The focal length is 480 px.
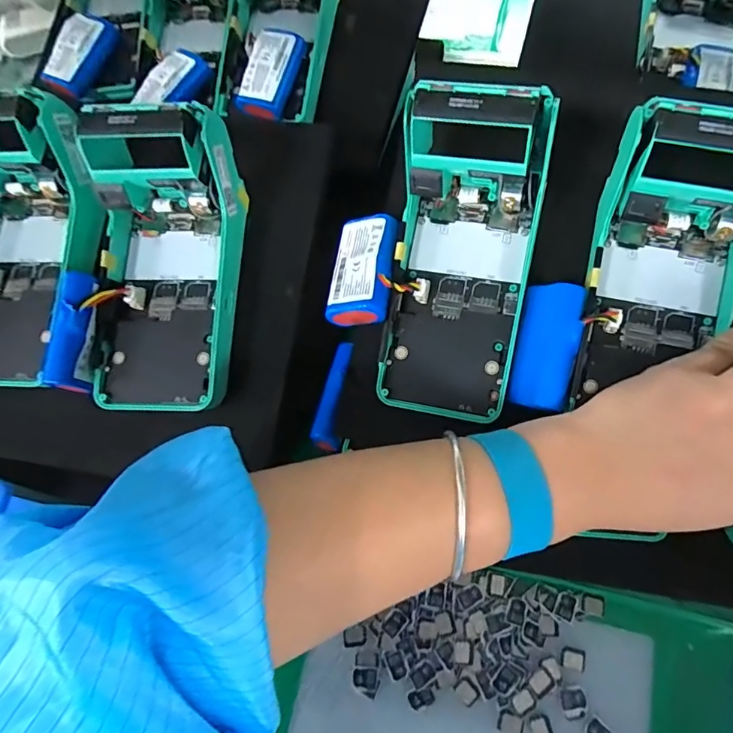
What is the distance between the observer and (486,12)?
0.560m

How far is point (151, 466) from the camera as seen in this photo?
0.183m

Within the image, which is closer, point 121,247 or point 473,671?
point 473,671

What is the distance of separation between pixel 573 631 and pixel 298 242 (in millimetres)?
294

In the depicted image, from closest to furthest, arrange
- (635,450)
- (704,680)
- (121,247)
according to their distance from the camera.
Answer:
(635,450)
(704,680)
(121,247)

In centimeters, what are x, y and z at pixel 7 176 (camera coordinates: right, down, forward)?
(-21.9, -11.8, 33.4)

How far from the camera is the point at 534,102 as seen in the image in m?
0.220

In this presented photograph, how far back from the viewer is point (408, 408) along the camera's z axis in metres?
0.273

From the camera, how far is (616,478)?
197 mm

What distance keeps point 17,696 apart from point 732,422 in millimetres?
258

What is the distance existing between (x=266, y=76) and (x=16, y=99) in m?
0.162

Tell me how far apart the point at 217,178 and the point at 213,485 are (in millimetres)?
197

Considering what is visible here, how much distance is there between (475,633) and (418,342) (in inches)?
6.95

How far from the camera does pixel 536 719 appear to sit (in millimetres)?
257

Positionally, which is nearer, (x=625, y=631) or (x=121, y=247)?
(x=625, y=631)

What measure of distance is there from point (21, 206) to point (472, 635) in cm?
40.1

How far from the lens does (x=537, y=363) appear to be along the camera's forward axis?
0.245 meters

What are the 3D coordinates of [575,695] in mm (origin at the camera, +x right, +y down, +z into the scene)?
(120, 187, 258)

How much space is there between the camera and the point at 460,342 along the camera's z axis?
10.65 inches

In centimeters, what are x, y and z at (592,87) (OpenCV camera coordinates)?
(18.0, -21.9, 36.1)

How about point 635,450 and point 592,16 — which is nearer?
point 635,450

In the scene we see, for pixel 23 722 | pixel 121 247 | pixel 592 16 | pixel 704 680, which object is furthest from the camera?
pixel 592 16

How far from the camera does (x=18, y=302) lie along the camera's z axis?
1.129ft
